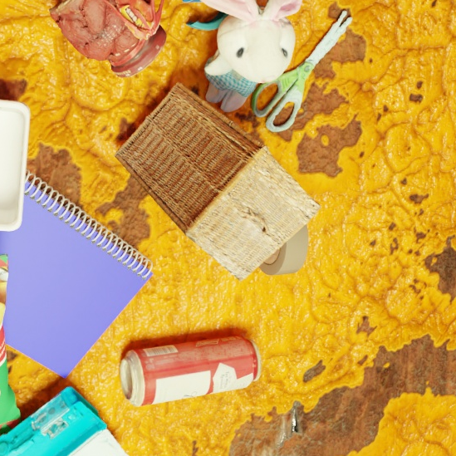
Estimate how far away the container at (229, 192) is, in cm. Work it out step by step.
Edges: (139, 126), (302, 265)
Actual size ~ 22.6 cm
Apparent size = sqrt((302 - 139)**2 + (265 - 126)**2) = 214 px
Focal length ~ 760 px
Distance = focal length * actual size / apparent size = 760 * 22.6 / 214 = 80.3 cm
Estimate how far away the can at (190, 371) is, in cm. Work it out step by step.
Edges: (120, 380), (260, 359)
Actual size ~ 17.6 cm
Apparent size = sqrt((260 - 120)**2 + (380 - 359)**2) = 142 px
Distance = focal length * actual size / apparent size = 760 * 17.6 / 142 = 94.2 cm
